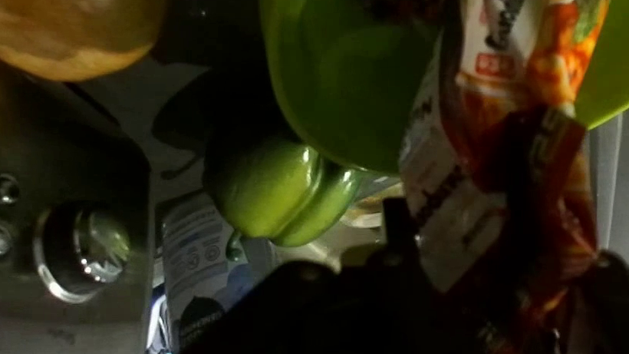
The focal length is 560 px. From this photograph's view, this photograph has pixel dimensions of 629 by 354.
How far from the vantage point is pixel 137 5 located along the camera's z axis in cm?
19.7

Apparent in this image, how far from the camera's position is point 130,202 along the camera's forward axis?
270 mm

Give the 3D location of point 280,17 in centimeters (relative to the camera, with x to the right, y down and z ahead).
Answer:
(-1.0, -4.6, 16.5)

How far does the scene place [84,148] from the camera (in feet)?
0.831

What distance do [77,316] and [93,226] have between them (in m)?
0.034

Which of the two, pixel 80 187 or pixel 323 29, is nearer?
pixel 323 29

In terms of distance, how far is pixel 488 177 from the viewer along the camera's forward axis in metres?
0.136

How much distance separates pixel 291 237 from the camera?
0.997 ft

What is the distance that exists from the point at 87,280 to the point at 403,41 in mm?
152

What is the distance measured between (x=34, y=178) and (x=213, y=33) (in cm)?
10.9

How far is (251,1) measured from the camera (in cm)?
26.9

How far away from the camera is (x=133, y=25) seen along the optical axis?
199mm

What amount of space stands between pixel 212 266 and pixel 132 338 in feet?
0.373

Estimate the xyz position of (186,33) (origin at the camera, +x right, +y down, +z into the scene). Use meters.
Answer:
(-0.061, -0.069, 0.277)

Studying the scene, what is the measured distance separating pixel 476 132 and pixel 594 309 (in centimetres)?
5.1

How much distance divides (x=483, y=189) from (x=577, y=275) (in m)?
0.029

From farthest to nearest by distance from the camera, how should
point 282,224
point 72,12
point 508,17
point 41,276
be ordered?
point 282,224, point 41,276, point 72,12, point 508,17

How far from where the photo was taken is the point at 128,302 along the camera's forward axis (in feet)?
0.816

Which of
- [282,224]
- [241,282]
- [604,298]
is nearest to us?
[604,298]

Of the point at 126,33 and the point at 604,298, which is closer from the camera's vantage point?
the point at 604,298

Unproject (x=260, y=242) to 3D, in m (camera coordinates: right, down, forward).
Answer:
(-0.035, 0.043, 0.372)

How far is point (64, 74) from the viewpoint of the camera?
204 millimetres

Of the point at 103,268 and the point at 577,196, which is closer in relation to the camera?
the point at 577,196
